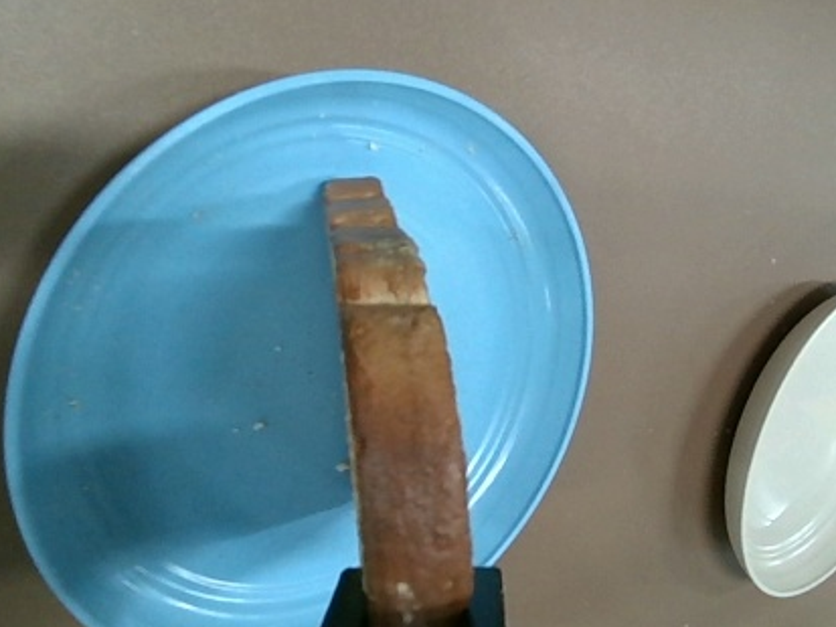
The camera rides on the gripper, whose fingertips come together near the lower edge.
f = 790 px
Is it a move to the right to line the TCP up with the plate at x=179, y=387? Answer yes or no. no
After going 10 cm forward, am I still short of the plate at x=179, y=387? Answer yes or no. no
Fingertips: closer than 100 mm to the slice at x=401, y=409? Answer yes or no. yes
